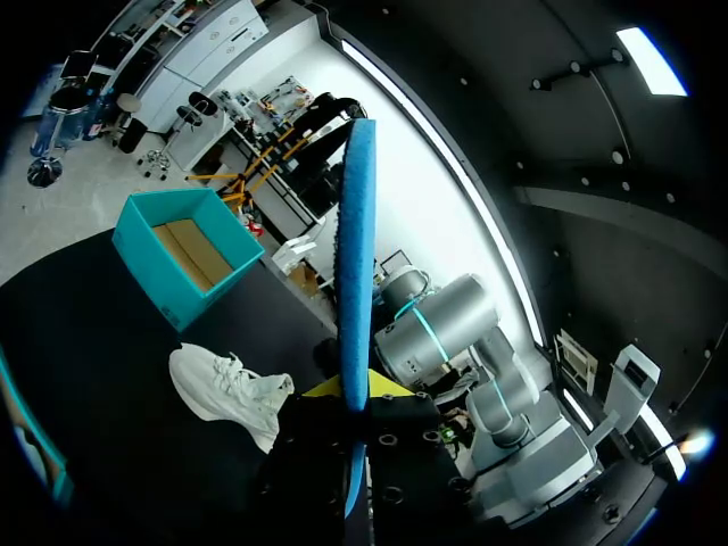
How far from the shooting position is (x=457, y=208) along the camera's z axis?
3.125 metres

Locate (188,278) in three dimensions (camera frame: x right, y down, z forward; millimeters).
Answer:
(-329, -1, 370)

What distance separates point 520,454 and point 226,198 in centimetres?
273.0

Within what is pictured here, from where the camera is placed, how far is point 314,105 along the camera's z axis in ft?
6.642

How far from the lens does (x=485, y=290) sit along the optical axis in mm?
308

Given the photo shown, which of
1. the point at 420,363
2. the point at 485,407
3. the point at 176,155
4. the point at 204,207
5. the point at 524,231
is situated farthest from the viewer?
the point at 524,231

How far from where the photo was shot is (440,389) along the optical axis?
2.633 meters

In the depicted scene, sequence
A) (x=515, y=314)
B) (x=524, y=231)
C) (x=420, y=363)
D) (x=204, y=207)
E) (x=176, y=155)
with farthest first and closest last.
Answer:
(x=515, y=314), (x=524, y=231), (x=176, y=155), (x=204, y=207), (x=420, y=363)

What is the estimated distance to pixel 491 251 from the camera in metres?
3.350

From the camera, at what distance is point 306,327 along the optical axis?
0.935 metres

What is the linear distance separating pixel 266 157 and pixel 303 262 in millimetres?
1468

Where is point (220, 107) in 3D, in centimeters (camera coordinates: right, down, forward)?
(-175.3, -211.9, 201.3)

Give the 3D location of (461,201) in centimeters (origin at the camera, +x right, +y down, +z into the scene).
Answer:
(141.0, -109.3, 309.0)

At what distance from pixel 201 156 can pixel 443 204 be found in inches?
125.18

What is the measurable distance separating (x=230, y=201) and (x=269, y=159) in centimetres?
69.1

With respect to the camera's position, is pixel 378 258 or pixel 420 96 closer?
pixel 420 96

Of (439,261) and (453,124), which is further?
(439,261)

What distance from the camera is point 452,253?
10.924 ft

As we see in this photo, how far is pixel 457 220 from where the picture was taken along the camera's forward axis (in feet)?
10.417

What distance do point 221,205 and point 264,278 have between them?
0.339 m

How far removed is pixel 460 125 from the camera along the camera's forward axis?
2334 millimetres

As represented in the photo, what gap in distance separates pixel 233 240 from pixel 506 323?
446.2 centimetres

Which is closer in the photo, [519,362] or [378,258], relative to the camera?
[519,362]
